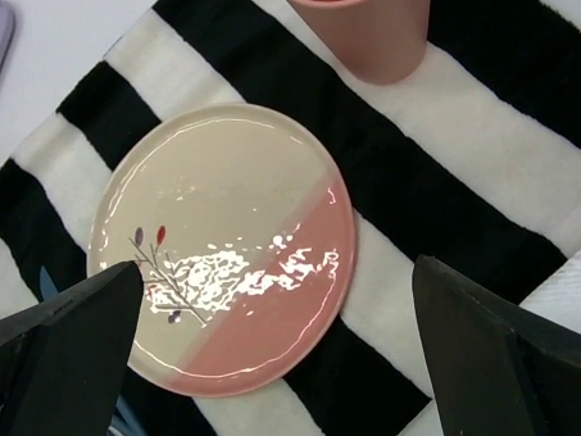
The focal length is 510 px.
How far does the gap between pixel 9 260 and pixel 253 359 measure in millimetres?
236

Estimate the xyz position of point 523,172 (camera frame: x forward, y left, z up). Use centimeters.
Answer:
(30.8, -14.3, 2.8)

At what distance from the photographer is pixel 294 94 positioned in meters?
0.367

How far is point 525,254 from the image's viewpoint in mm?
298

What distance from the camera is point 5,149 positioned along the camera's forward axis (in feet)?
1.521

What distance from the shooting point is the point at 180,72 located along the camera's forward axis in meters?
0.404

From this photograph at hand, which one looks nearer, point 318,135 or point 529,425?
point 529,425

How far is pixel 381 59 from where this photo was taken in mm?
309

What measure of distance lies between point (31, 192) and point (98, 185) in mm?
68

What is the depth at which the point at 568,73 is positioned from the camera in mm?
305

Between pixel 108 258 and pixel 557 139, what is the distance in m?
0.324

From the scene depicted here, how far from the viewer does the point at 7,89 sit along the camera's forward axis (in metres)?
0.477

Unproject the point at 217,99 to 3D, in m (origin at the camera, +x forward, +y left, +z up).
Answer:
(0.389, 0.056, 0.091)

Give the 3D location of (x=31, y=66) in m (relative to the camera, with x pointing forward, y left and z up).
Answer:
(0.471, 0.244, 0.143)

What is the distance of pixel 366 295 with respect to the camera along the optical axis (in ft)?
1.059

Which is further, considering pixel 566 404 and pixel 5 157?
pixel 5 157

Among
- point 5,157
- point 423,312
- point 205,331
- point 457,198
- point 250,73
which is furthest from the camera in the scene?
point 5,157

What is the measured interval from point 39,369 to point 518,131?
11.89 inches

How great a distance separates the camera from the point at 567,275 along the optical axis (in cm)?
29.6

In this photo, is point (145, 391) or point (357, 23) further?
point (145, 391)

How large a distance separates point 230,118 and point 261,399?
200mm

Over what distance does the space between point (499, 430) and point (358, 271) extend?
0.782ft

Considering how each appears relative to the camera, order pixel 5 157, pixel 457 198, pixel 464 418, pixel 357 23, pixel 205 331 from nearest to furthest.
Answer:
pixel 464 418
pixel 357 23
pixel 457 198
pixel 205 331
pixel 5 157
